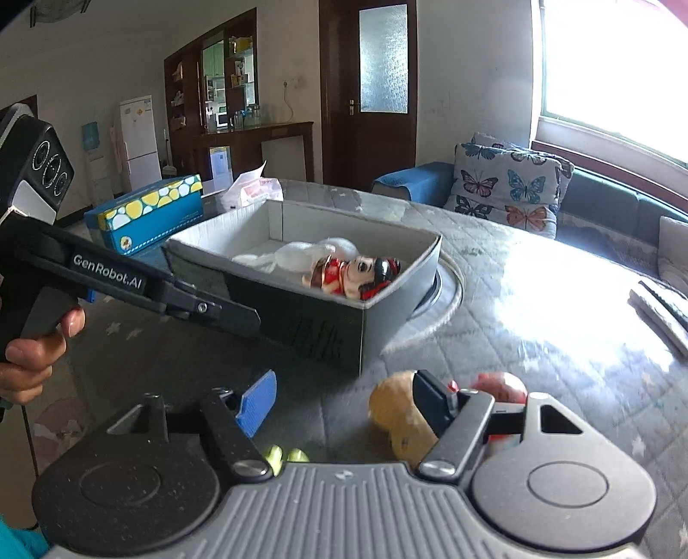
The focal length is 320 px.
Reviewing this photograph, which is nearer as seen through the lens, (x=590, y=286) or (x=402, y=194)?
(x=590, y=286)

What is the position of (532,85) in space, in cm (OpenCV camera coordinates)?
(113.3, -126.6, 135.4)

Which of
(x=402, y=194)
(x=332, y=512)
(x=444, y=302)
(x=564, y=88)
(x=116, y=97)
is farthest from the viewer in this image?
(x=116, y=97)

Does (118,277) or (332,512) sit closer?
(332,512)

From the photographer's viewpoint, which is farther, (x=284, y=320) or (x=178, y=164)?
(x=178, y=164)

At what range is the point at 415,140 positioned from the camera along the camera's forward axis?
2.01 metres

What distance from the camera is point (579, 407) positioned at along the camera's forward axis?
0.22 metres

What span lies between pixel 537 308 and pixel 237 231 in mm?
426

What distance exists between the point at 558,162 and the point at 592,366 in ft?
4.90

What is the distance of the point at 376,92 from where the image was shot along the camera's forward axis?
7.620 feet

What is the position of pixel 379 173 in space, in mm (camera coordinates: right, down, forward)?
(296, -1013, 2491)

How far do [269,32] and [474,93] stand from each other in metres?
2.05

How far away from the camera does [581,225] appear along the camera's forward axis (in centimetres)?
139.9

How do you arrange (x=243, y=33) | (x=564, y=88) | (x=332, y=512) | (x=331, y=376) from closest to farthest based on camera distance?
(x=332, y=512), (x=331, y=376), (x=564, y=88), (x=243, y=33)

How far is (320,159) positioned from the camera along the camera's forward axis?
102.77 inches

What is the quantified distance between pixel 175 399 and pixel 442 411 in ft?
0.79

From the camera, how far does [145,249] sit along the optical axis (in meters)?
0.52

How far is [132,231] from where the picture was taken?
483 millimetres

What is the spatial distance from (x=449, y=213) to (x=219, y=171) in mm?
3778

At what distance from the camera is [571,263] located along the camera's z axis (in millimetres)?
453

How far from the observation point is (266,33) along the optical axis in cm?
223.2

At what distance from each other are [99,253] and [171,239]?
0.27 meters

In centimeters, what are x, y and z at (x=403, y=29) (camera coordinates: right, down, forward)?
(47.5, -209.8, 182.4)
